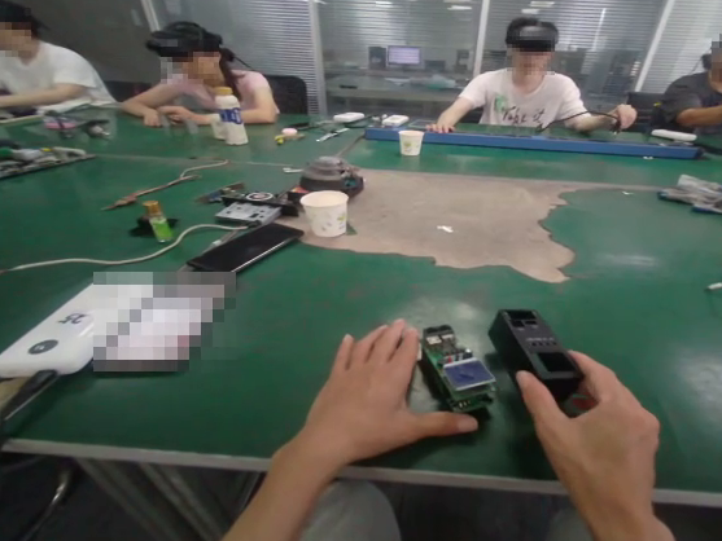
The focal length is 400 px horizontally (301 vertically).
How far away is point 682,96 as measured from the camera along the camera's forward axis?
1482 mm

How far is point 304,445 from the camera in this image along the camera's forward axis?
1.055 ft

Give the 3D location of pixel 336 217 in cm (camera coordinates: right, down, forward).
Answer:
(-3.7, -11.6, 66.9)

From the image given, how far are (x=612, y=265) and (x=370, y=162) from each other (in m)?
0.873

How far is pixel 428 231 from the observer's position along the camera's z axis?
70.5 centimetres

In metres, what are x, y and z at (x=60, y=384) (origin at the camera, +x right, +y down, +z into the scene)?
(-0.263, 0.129, 0.449)

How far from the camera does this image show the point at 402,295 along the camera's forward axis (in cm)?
54.2

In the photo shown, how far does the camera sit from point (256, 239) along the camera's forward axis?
2.261 ft

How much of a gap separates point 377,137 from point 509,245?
36.94 inches

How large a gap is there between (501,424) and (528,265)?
1.026 ft

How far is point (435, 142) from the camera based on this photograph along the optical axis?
1.212 metres

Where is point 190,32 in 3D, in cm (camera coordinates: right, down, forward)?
(-63.5, -116.5, 144.3)

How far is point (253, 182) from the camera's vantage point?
0.943 m

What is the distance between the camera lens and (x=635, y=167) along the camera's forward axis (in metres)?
1.221

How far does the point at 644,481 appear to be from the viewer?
0.889ft
